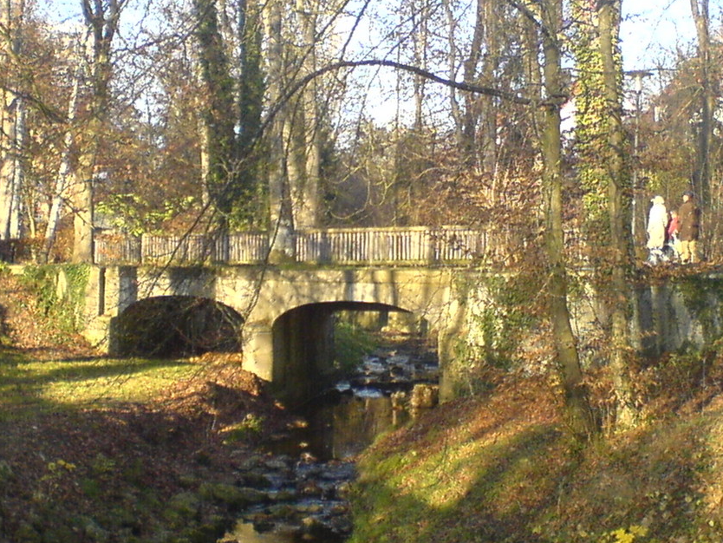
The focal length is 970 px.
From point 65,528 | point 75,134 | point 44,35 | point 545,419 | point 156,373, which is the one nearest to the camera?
point 65,528

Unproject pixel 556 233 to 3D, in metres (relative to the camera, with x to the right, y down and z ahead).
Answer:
(2.10, -0.41, 10.54)

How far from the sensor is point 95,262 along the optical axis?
25.4 metres

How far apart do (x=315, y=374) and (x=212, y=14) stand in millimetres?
16477

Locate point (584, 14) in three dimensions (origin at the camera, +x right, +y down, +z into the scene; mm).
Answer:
(2839, -3270, 12387)

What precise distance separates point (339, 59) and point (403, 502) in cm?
650

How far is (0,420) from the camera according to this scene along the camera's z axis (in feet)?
50.0

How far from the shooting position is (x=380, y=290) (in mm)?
21077

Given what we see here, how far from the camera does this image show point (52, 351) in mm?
23087

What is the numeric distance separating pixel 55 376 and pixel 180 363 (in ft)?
12.9

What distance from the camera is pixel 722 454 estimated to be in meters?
10.0

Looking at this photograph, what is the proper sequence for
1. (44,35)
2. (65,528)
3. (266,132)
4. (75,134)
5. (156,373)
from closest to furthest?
(266,132), (65,528), (75,134), (156,373), (44,35)

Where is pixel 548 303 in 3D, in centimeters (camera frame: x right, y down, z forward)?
(206, 35, 1075)

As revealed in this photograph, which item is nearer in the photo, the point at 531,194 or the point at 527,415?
the point at 531,194

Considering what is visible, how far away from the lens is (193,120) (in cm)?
2119

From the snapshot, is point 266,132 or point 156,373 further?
point 156,373

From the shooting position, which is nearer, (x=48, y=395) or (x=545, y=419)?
(x=545, y=419)

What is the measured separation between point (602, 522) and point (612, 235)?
3.20 m

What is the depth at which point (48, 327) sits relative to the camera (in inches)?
967

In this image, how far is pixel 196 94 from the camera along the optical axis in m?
19.2

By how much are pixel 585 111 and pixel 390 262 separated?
973cm

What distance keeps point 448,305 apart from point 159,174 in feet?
34.0

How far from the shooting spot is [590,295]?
13.1 m
